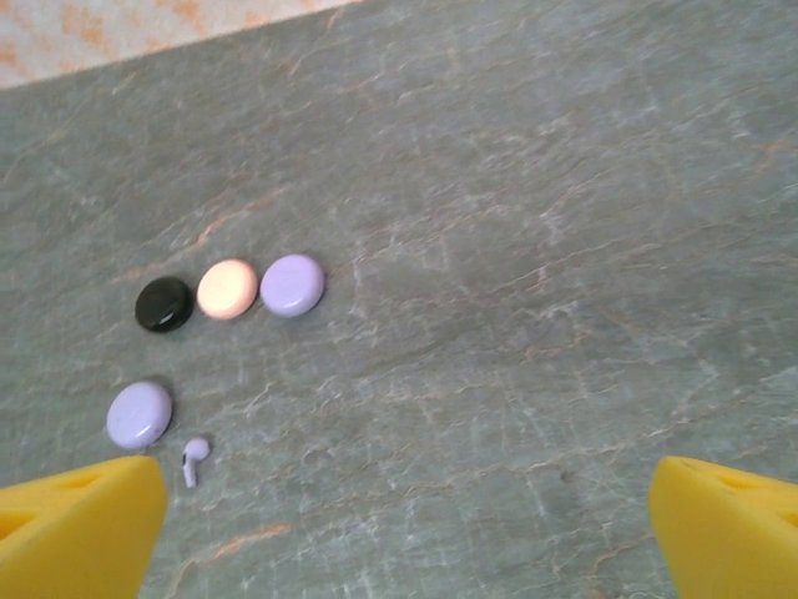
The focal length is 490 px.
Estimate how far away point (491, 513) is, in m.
0.28
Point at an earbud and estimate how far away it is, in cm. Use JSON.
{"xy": [197, 448], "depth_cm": 34.1}
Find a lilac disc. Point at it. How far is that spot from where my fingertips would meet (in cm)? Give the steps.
Where the fingertips would meet: pixel (405, 478), depth ≈ 9.3 cm
Lilac disc: pixel (292, 286), depth ≈ 36.4 cm
Forward = object depth - fingertip depth = 36.4 - 9.3 = 27.1 cm
Right of the fingertips ≈ -8.4 cm
Down from the fingertips ≈ -4.2 cm
Straight-line distance = √(forward² + right² + down²) = √(27.1² + (-8.4)² + (-4.2)²) = 28.7 cm
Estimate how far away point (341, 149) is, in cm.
43.4
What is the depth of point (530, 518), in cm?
27.5
